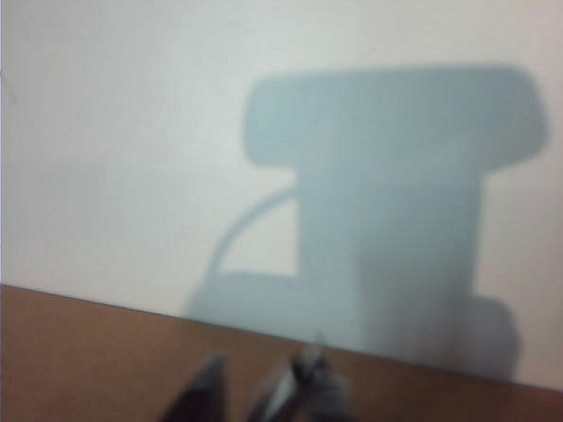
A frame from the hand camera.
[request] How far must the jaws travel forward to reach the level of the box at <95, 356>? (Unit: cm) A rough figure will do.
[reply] It's 4 centimeters.
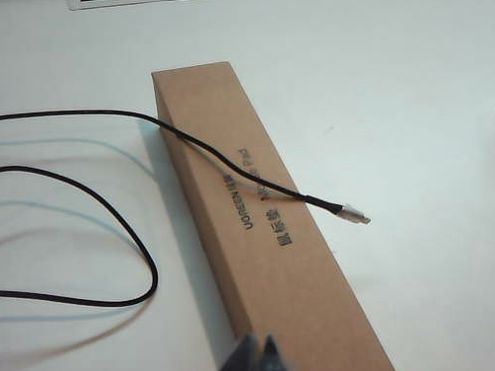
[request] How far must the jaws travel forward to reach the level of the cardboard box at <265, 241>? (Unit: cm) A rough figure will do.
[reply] It's 16 centimeters.
